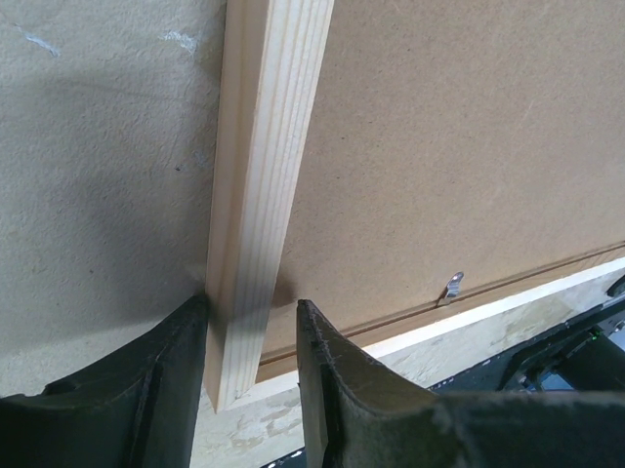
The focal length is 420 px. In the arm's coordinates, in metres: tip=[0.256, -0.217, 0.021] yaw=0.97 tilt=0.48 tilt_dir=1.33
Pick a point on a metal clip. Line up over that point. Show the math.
Metal clip: at (452, 287)
Where the gripper would land: (251, 306)
Gap right in the picture ≈ 0.106 m
Gap up in the picture ≈ -0.035 m (measured in the arm's xy plane; from this camera angle, the point appears above the landing spot)
Picture right, in the arm's axes = (cos(yaw), sin(yaw)) = (cos(0.97), sin(0.97)) = (0.565, 0.825)
Picture up, in the arm's axes = (-sin(yaw), cos(yaw)) = (-0.825, 0.565)
Move = gap right · picture right + gap up · picture up = 0.106 · (0.565, 0.825) + (-0.035) · (-0.825, 0.565) = (0.089, 0.068) m
Goal = tip + move = (0.256, -0.217) + (0.089, 0.068) = (0.345, -0.149) m
Length of the move = √(0.089² + 0.068²) = 0.112 m
Lined up before the move (within 0.02 m)? 0.112 ≥ 0.02, so no
